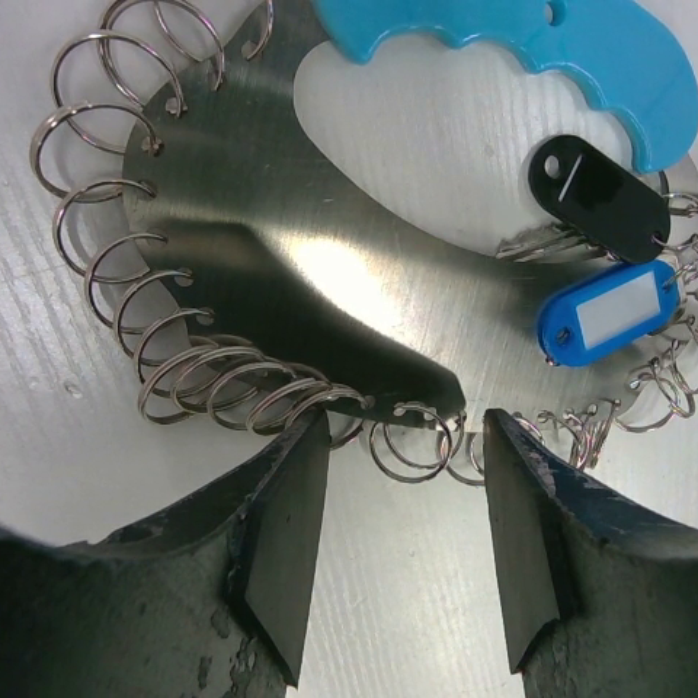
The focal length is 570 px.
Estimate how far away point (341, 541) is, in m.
0.166
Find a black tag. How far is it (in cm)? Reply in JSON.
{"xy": [599, 197], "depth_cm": 16.0}
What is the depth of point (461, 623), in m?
0.194
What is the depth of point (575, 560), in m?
0.064
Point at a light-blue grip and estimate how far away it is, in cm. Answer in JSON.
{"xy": [518, 44], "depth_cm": 13.9}
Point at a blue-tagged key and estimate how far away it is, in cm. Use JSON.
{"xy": [610, 313], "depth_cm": 16.9}
